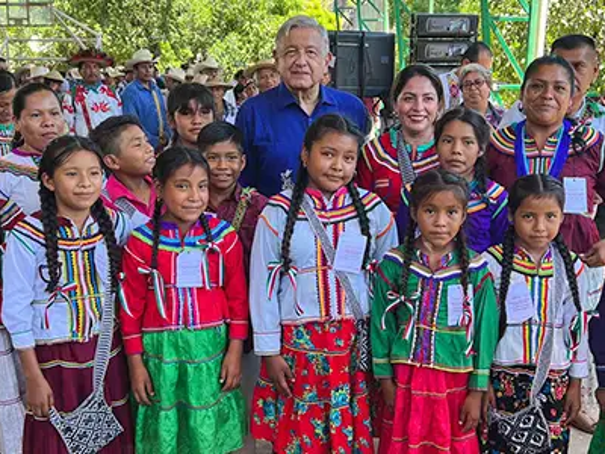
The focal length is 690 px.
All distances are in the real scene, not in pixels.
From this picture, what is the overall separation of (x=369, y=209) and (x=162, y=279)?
0.73 m

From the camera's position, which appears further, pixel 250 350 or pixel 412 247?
pixel 250 350

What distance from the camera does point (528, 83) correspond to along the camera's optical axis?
257cm

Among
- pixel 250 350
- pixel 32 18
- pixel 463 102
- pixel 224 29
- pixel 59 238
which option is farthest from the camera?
pixel 224 29

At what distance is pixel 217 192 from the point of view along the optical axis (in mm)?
2604

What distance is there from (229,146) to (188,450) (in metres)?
1.08

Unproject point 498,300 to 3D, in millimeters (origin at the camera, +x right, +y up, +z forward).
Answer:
(623, -233, 2207)

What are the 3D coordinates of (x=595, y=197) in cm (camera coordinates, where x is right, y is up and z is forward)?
(113, 11, 268)

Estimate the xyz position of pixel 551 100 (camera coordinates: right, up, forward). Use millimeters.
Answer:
(890, 452, 2485)

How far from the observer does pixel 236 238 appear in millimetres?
2352

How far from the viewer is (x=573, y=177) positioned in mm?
2508

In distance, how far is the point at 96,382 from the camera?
7.33 ft

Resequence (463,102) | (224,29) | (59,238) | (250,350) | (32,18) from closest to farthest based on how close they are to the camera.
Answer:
(59,238) < (250,350) < (463,102) < (32,18) < (224,29)

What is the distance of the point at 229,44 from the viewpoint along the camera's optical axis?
2458 centimetres

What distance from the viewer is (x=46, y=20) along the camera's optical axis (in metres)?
15.3

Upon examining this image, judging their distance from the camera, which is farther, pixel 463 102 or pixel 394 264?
pixel 463 102

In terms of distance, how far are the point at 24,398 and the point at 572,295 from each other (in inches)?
72.1

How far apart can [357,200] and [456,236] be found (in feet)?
1.14

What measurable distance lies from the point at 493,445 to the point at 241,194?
49.1 inches

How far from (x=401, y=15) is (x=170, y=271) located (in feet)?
29.2

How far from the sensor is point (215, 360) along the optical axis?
7.48 ft

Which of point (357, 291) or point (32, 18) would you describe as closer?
point (357, 291)

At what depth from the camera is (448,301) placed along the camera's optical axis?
2172 millimetres
